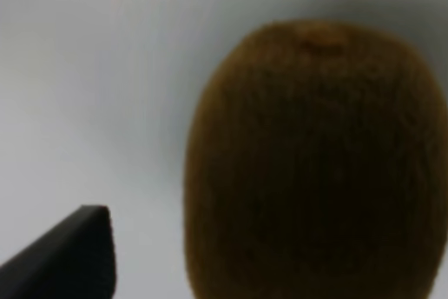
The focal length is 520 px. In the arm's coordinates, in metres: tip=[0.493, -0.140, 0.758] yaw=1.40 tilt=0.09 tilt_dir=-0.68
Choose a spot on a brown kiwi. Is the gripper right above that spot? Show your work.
Brown kiwi: pixel (319, 166)
Going straight down, the gripper lands at: (298, 230)
Offset right in the image ≈ 0.004 m
Offset up in the image ≈ 0.024 m
Image right, in the arm's axes = (cos(yaw), sin(yaw)) = (cos(1.40), sin(1.40)) = (0.170, 0.985)
Image up, in the arm's axes = (-sin(yaw), cos(yaw)) = (-0.985, 0.170)
Move = offset right × image right + offset up × image up = 0.004 × (0.170, 0.985) + 0.024 × (-0.985, 0.170) = (-0.023, 0.008) m
Goal = tip + move = (0.493, -0.140) + (-0.023, 0.008) = (0.470, -0.132) m
Distance to move = √((-0.023)² + 0.008²) = 0.024 m
Lined up (within 0.02 m)? 0.024 ≥ 0.02, so no
